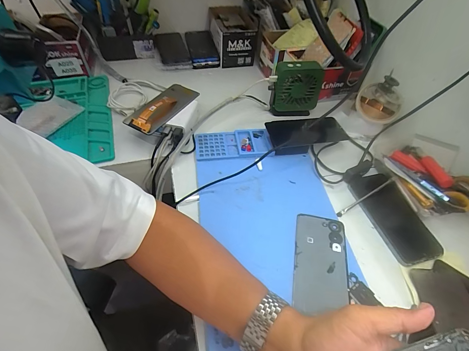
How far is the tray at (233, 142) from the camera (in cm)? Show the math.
Edges: (195, 147), (271, 142)
Real span ~ 14.6 cm
Span in pixels = sqrt((271 - 195)**2 + (147 - 142)**2) = 76 px
Focal length ~ 250 px
Depth = focal length * real span / span in pixels = 250 * 14.6 / 76 = 48.0 cm
